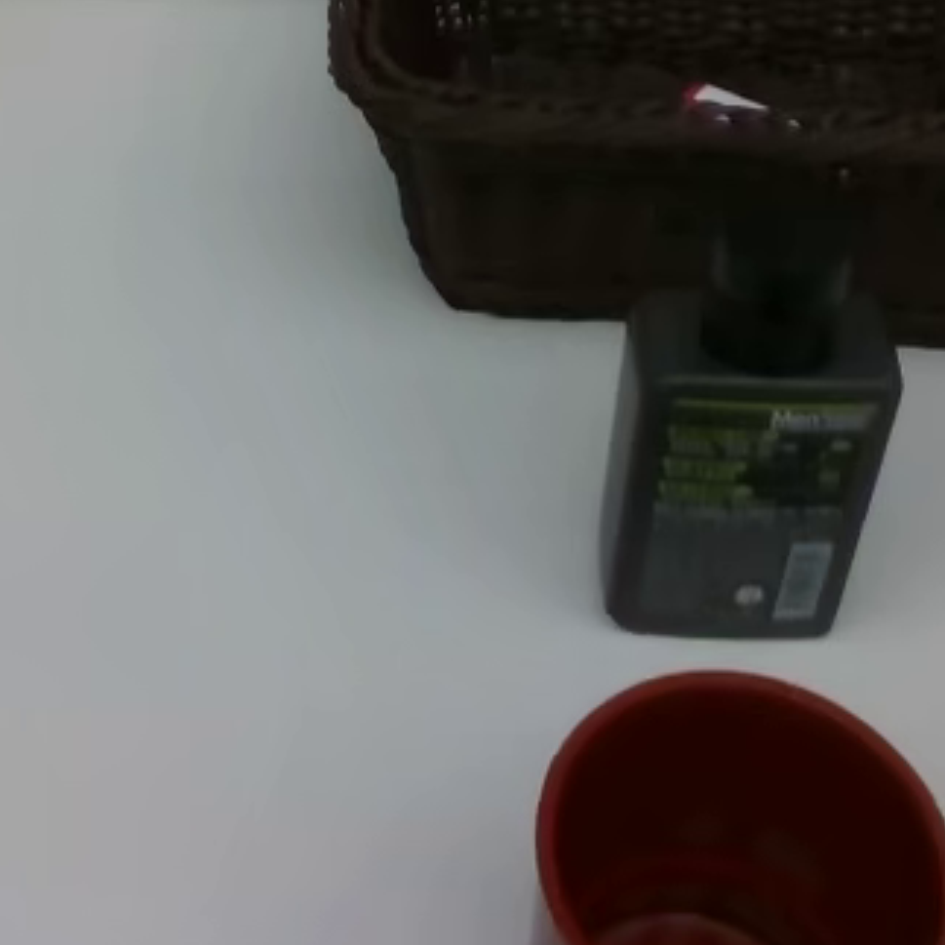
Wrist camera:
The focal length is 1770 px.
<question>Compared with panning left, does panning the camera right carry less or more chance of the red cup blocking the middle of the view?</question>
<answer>more</answer>
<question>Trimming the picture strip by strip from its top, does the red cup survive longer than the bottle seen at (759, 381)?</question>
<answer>yes</answer>
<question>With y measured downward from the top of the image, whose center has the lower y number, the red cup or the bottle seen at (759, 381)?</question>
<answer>the bottle</answer>
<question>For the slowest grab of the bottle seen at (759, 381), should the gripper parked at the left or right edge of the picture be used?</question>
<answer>left</answer>
